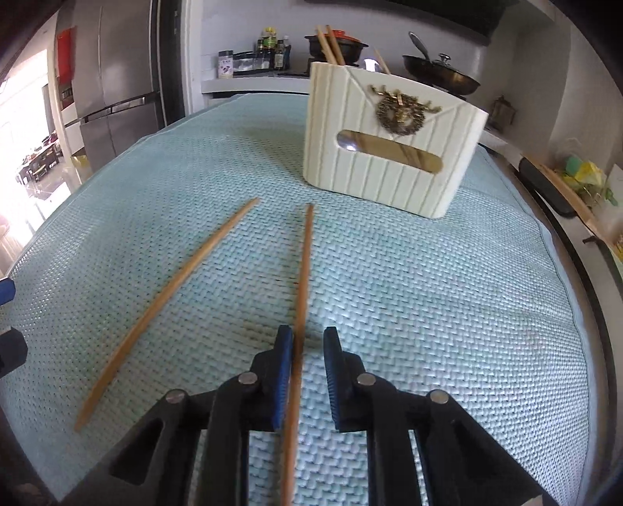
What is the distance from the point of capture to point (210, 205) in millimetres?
206

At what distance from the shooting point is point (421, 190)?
0.650ft

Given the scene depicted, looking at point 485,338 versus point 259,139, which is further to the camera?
point 259,139

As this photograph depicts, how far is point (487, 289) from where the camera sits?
6.66 inches

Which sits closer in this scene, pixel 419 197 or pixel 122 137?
pixel 419 197

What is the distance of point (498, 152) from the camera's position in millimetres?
501

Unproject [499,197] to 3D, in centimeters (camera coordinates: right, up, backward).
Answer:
(32.8, 12.3, -29.8)

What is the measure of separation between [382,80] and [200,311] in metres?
0.210

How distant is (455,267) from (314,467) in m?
0.185

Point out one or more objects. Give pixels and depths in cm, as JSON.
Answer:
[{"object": "chopstick", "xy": [302, 280], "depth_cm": 15.5}]

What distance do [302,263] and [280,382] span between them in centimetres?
9.7

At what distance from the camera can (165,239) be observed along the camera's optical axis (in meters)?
0.175

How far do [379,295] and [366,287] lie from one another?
1.0cm

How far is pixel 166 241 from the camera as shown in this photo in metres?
0.174

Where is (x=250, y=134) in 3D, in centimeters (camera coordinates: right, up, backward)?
(-9.0, 21.3, -32.8)

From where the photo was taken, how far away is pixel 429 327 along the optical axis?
5.57 inches

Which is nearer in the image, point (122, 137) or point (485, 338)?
point (485, 338)

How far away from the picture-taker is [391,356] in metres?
0.129
